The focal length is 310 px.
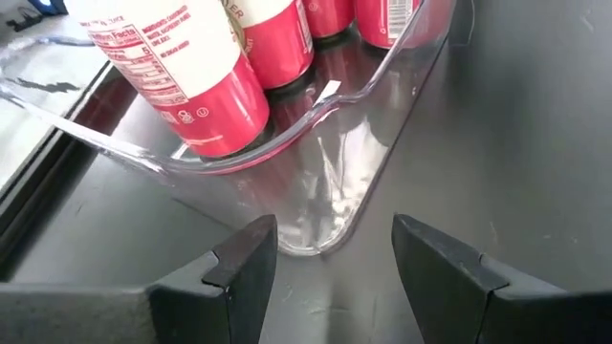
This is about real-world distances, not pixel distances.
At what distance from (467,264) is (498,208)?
0.118 metres

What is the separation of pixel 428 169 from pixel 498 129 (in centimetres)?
5.2

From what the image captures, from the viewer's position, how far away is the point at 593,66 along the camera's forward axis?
0.658 ft

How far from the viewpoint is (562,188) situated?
0.163 m

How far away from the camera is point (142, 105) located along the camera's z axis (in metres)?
0.290

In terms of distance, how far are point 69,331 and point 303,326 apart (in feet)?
0.450

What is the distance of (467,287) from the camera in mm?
64

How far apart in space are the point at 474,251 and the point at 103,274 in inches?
8.65

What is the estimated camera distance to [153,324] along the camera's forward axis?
0.036 metres

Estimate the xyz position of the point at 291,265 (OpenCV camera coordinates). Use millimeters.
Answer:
(-10, 51, 175)

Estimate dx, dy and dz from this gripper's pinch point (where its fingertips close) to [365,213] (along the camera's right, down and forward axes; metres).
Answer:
(0.023, 0.004, 0.072)

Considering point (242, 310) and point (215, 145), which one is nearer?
point (242, 310)

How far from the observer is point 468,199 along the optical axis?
17.2 centimetres

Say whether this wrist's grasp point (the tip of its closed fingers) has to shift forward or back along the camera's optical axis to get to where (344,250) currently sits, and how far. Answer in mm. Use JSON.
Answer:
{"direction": "forward", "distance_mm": 63}

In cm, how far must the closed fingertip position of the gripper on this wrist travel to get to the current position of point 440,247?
4.0

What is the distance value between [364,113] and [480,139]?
0.247 ft

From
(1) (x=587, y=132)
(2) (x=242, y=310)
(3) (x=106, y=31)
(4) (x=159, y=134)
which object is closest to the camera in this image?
(2) (x=242, y=310)

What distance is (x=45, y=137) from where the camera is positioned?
0.873 ft

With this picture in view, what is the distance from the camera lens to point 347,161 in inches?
7.97

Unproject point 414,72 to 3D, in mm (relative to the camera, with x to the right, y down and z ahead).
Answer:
(79, -76, 230)

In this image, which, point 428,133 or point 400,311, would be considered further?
point 428,133

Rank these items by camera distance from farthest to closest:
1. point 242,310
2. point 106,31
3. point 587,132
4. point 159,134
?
1. point 159,134
2. point 587,132
3. point 106,31
4. point 242,310

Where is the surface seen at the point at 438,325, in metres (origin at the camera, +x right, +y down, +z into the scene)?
(0.032, 0.037, 0.076)

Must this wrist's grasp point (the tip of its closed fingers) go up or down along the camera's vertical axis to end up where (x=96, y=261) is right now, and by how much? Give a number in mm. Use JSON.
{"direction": "down", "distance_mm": 40}

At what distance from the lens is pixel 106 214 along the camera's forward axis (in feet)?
0.745
